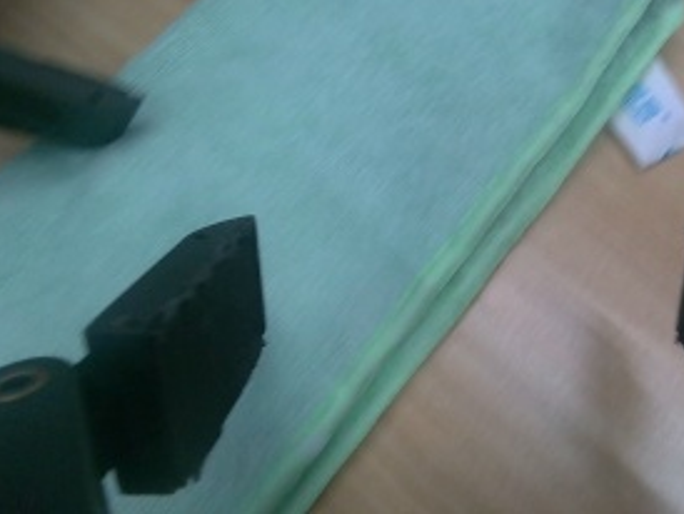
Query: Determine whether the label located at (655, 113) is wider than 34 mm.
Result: No.
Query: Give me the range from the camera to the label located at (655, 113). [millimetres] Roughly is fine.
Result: 150
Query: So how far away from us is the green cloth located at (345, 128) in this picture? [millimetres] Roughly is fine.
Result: 146
